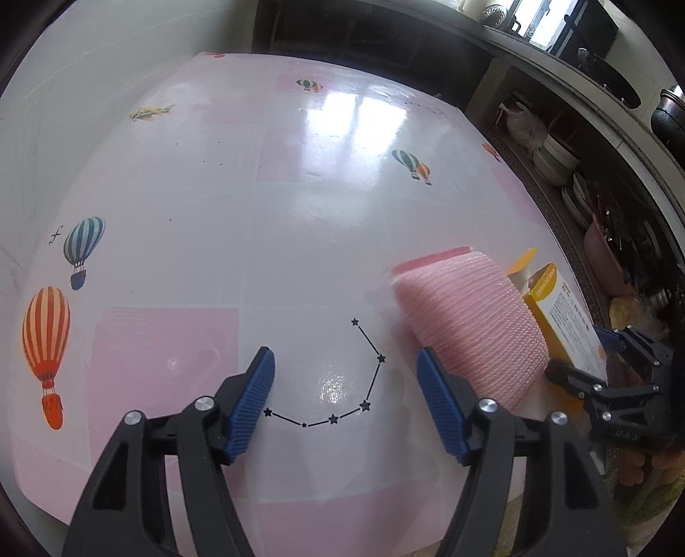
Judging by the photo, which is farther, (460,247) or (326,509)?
(460,247)

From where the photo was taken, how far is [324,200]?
181 mm

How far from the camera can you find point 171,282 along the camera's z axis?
0.125 metres

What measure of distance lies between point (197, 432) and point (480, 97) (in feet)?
4.056

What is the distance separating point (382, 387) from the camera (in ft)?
0.417

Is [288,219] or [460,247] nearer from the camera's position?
[288,219]

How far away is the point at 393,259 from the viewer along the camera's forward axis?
16.9 centimetres

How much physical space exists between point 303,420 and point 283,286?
0.071 meters

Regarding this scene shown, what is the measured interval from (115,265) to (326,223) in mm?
144

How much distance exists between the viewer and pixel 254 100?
24.2 cm

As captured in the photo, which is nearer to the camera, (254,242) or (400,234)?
(254,242)

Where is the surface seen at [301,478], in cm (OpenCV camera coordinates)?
(-1.9, 8.6, 9.6)

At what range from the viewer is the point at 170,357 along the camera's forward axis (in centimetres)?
10.8

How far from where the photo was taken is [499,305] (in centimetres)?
11.8

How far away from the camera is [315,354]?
12.8 centimetres

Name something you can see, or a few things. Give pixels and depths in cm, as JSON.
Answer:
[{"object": "printed desk", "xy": [256, 192], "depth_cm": 17.1}, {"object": "sponge", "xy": [466, 325], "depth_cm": 11.0}]

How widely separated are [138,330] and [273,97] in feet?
0.970

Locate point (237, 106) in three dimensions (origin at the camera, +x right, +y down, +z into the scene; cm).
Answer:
(-11.8, -20.6, 22.8)
